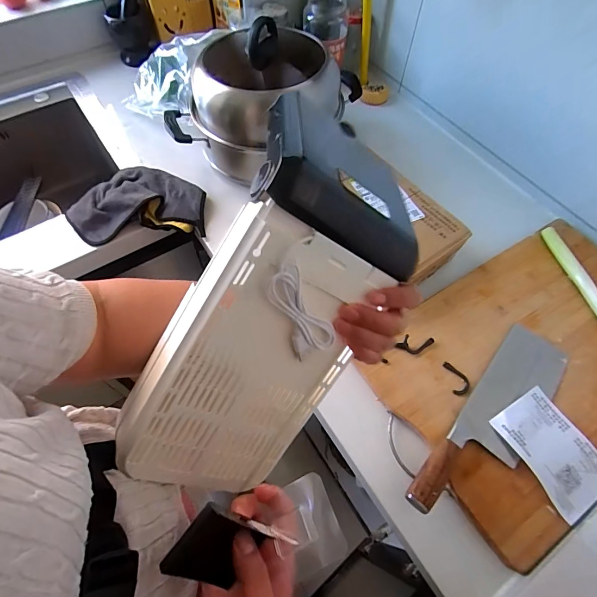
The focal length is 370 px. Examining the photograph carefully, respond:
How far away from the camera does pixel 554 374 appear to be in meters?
0.534

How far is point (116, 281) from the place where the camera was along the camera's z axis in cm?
32.9

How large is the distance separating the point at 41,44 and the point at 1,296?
1024mm

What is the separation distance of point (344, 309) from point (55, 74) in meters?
1.090

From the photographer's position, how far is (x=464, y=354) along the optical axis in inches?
21.81

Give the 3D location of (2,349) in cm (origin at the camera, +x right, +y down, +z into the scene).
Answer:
(-17.6, 3.0, 22.0)

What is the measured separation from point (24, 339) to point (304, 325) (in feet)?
0.610

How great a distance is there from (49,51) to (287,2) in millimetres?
602

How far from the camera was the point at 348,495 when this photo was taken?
102.8cm

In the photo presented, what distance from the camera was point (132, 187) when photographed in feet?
2.268

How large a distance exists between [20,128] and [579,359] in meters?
1.243

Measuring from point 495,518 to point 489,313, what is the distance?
0.942 ft

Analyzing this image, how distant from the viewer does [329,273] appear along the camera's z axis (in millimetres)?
282

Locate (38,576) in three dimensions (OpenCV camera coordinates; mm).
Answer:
(-108, 115, 154)

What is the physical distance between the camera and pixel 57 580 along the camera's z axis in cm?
16.5

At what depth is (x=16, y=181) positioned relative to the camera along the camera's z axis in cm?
90.9

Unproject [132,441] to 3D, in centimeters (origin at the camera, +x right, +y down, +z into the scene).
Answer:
(-13.0, 11.2, 29.1)

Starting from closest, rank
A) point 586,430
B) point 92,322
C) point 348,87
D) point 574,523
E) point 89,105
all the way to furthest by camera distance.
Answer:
point 92,322
point 574,523
point 586,430
point 348,87
point 89,105

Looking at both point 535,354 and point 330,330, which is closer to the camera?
point 330,330

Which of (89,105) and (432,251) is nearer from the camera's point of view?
(432,251)

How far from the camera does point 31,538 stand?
156mm

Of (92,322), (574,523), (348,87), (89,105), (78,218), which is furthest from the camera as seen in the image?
(89,105)

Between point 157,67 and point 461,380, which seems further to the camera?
point 157,67
